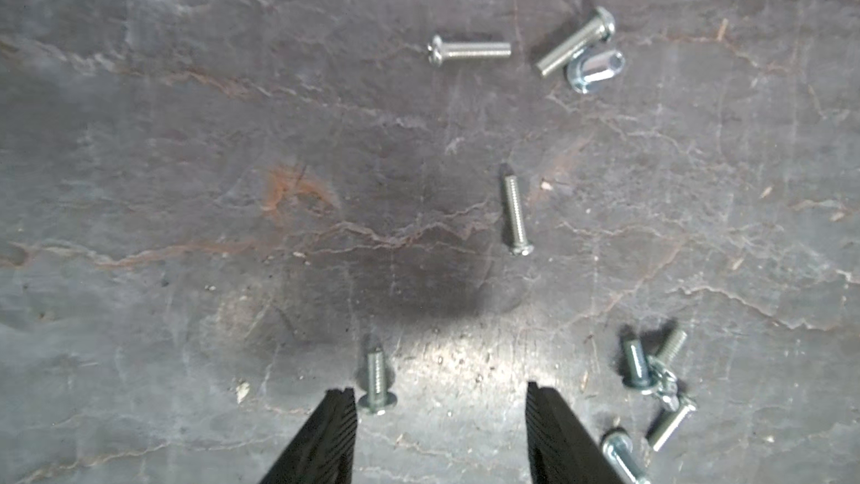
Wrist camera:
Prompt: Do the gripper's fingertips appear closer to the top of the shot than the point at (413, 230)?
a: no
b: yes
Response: a

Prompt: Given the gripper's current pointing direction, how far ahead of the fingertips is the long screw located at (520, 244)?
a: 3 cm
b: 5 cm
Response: a

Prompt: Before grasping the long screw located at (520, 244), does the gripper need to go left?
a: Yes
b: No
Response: b

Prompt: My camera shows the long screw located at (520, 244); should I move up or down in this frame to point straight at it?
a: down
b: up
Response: b

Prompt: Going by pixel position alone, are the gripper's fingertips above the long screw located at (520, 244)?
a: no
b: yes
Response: a

